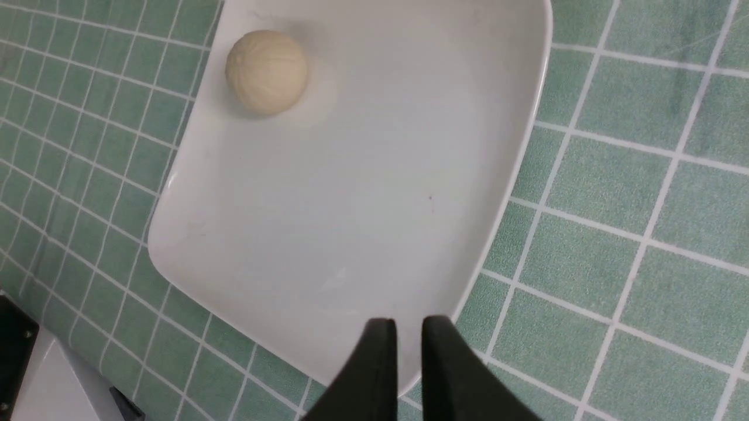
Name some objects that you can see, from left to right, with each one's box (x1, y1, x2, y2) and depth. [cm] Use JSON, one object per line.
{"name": "white plastic tray", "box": [149, 0, 552, 392], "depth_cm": 31.4}
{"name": "beige round ball", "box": [225, 30, 308, 115], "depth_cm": 32.4}

